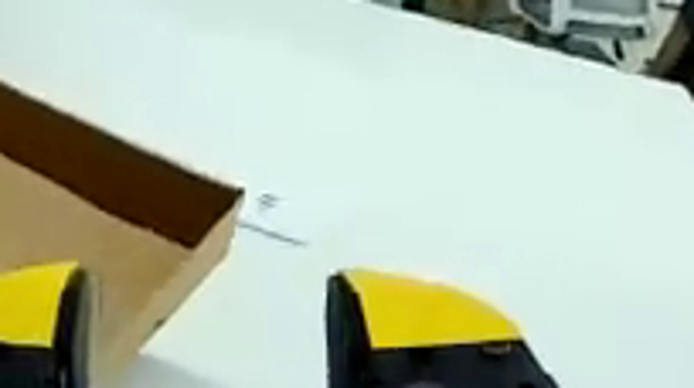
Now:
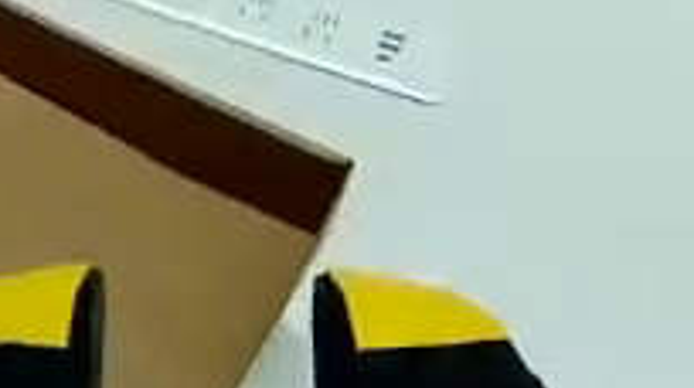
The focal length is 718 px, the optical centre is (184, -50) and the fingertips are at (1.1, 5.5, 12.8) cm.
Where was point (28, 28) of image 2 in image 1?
[13, 100]
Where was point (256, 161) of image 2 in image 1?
[173, 198]
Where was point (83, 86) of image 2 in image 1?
[45, 147]
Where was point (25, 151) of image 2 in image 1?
out of view
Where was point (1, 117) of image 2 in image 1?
out of view
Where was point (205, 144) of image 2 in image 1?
[135, 187]
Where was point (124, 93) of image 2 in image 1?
[78, 148]
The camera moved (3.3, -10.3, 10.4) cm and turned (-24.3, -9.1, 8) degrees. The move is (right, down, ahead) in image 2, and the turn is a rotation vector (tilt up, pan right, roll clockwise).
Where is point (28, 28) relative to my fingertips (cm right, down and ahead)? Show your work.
Same point in image 1: (13, 100)
Lens distortion: small
Corrected for the turn = (13, 100) rotated by (24.3, 9.1, -8) degrees = (132, -195)
Parallax in y = -195 - 28 = -223 px
Pixels from centre = -195 - (-50) = -145 px
Depth = (focal length * move down - pixels from centre * move ahead) / parallax = (718 * (-10.3) - (-145) * 10.4) / (-223) = (-7395.4 - (-1508)) / (-223) = -5887.4 / (-223) = 26.4 cm
Right of the camera = (x - centre x) * depth / focal length = (28 - 184) * 26.4 / 718 = -5.7 cm
Down from the camera = (y - centre y) * depth / focal length = (28 - (-50)) * 26.4 / 718 = 2.9 cm
Offset = (right, down, depth) - fingertips = (-5.7, 2.9, 26.4) - (1.1, 5.5, 12.8) = (-6.8, -2.6, 13.6) cm
Between the fingers? no
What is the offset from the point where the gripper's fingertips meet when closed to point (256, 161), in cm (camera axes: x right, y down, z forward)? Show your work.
Same point in image 1: (173, 198)
Lens distortion: small
Corrected for the turn = (173, 198) rotated by (24.3, 9.1, -8) degrees = (299, -123)
Parallax in y = -123 - 161 = -284 px
Pixels from centre = -123 - (-50) = -73 px
Depth = (focal length * move down - pixels from centre * move ahead) / parallax = (718 * (-10.3) - (-73) * 10.4) / (-284) = (-7395.4 - (-759.2)) / (-284) = -6636.2 / (-284) = 23.4 cm
Right of the camera: about 2.4 cm
Down from the camera: about 7.1 cm
Offset = (right, down, depth) - fingertips = (2.4, 7.1, 23.4) - (1.1, 5.5, 12.8) = (1.3, 1.6, 10.6) cm
Between the fingers? no
